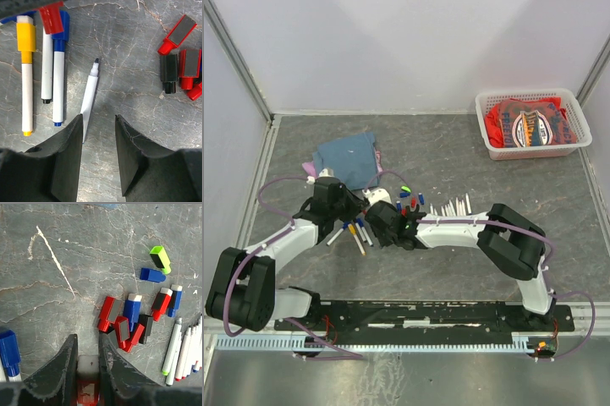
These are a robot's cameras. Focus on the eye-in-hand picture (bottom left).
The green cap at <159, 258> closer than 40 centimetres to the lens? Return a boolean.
True
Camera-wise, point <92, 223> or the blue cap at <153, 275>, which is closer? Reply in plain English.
For point <92, 223> versus the blue cap at <153, 275>, closer to the camera is point <92, 223>.
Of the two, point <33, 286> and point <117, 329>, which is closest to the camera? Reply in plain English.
Depth-wise, of point <33, 286> and point <117, 329>, the nearer is point <33, 286>.
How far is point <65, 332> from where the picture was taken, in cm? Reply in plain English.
The picture puts point <65, 332> at a depth of 20.9 centimetres.
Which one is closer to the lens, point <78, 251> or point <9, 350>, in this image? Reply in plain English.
Of the two, point <78, 251> and point <9, 350>, the one nearest the camera is point <9, 350>.
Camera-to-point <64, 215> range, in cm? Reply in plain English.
The camera sees point <64, 215> at a depth of 18.5 centimetres.
